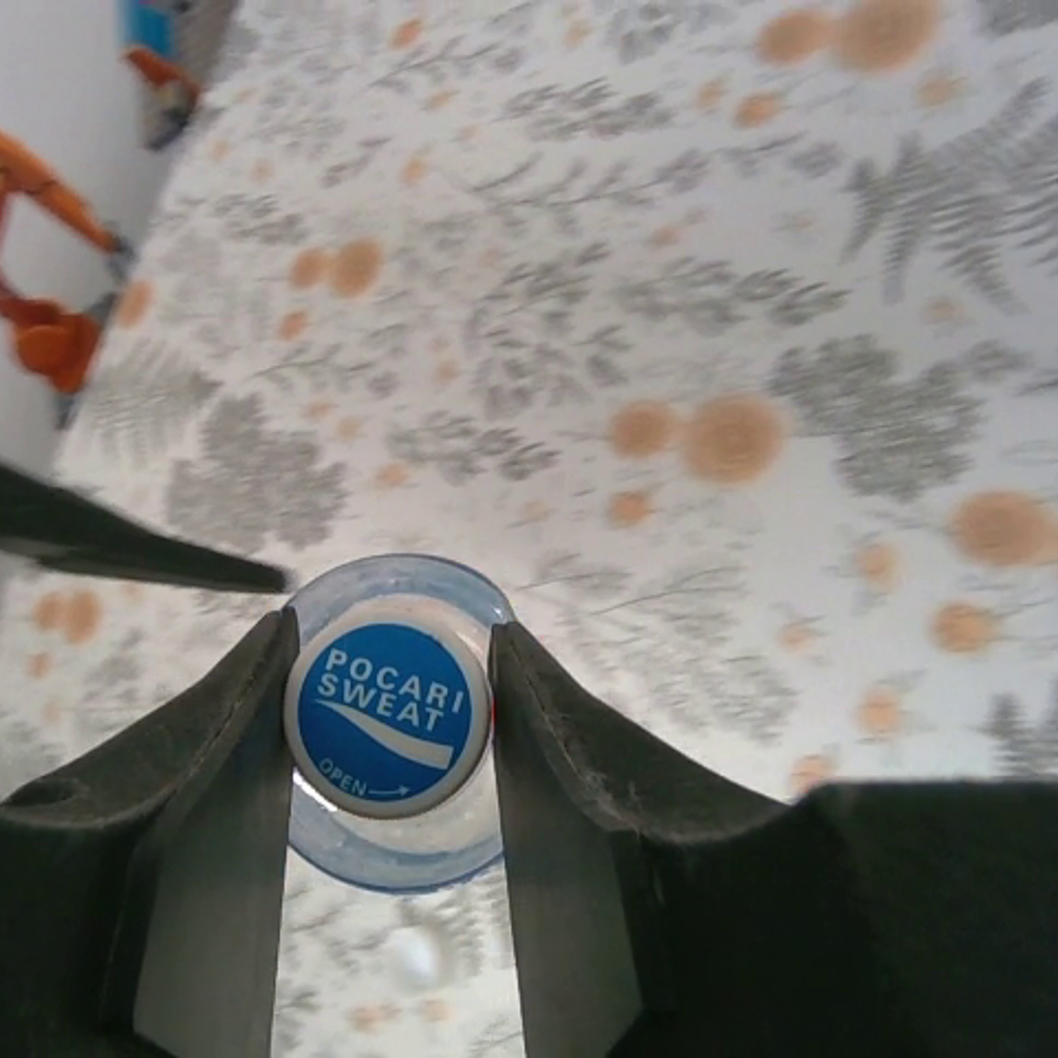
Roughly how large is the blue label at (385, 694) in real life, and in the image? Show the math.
True span ~ 2.5 cm
Opposite edges: (385, 624), (385, 801)
Span in the image = 801 - 624 = 177 px
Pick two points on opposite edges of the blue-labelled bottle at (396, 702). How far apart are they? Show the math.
True span ~ 5.9 cm
Opposite edges: (387, 891), (403, 557)
Span in the image = sqrt((403 - 387)**2 + (891 - 557)**2) = 334 px
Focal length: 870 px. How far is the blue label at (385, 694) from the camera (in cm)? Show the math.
Depth = focal length * true span / span in the image = 870 * 2.5 / 177 = 12.3 cm
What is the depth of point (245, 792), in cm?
9.3
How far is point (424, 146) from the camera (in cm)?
52.5
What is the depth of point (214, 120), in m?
0.656
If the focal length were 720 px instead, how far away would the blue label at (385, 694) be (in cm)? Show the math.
Depth = focal length * true span / span in the image = 720 * 2.5 / 177 = 10.2 cm
